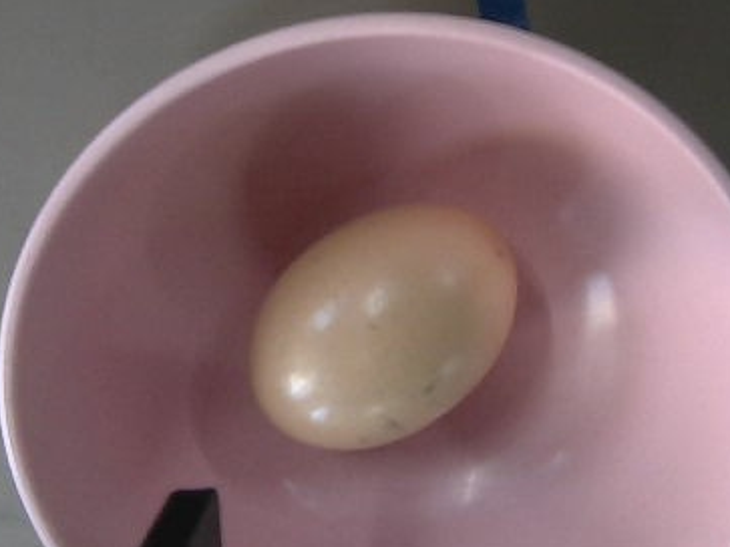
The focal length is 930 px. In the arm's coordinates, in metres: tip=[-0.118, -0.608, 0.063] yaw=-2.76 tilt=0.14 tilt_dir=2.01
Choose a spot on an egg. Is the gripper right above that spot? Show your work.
Egg: at (381, 324)
Where the gripper would land: (479, 379)
Gap right in the picture ≈ -0.020 m
Gap up in the picture ≈ 0.024 m
Picture right, in the arm's axes = (cos(yaw), sin(yaw)) = (cos(-2.76), sin(-2.76)) = (-0.928, -0.372)
Picture up, in the arm's axes = (-sin(yaw), cos(yaw)) = (0.372, -0.928)
Move = gap right × picture right + gap up × picture up = -0.020 × (-0.928, -0.372) + 0.024 × (0.372, -0.928) = (0.027, -0.015) m
Target = tip + move = (-0.118, -0.608) + (0.027, -0.015) = (-0.091, -0.623) m
Distance to move = √(0.027² + (-0.015)²) = 0.031 m
Lined up (within 0.02 m)? 0.031 ≥ 0.02, so no
